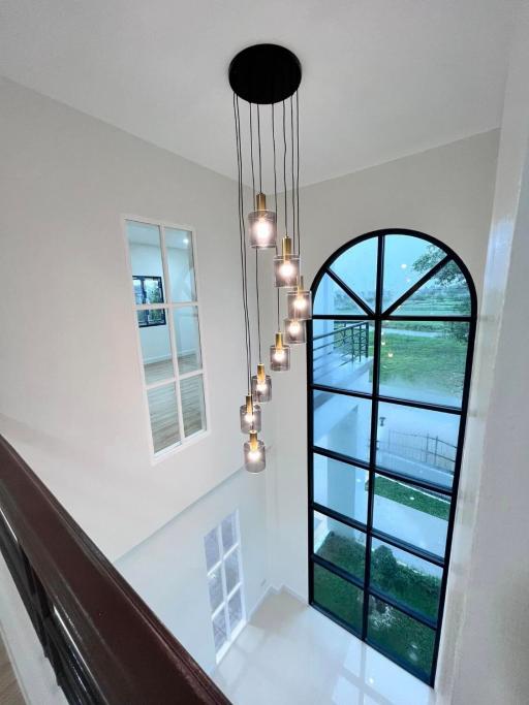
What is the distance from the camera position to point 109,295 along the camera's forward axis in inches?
80.0

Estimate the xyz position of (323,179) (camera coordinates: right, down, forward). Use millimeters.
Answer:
(608, -1777, 2896)

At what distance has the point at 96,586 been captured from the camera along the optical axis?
1.61 ft

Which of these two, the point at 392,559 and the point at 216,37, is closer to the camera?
the point at 216,37

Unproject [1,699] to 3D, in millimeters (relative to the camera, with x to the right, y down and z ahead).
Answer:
(-1013, 1337, 1090)

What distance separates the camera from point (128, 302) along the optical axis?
2.16 metres

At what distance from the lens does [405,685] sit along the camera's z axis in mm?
3137

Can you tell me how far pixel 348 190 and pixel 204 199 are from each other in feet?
4.68

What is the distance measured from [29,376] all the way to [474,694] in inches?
86.3

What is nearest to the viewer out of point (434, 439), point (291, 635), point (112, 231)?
point (112, 231)

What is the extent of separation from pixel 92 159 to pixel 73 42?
62 cm

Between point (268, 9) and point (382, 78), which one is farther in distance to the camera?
point (382, 78)

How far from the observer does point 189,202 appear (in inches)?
99.8

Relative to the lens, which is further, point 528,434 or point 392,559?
point 392,559

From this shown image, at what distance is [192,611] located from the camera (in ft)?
9.89

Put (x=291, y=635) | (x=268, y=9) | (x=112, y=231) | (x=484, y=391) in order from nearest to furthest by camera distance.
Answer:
(x=484, y=391) < (x=268, y=9) < (x=112, y=231) < (x=291, y=635)

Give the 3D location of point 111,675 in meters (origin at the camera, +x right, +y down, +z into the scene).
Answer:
(-0.21, 0.43, 0.38)

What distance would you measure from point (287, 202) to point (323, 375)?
2.05 meters

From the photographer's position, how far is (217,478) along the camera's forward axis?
3.07 meters

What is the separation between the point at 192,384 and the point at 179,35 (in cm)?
240

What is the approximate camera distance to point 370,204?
8.95 ft

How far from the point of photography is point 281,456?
3873 millimetres

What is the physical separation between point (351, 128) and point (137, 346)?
7.55ft
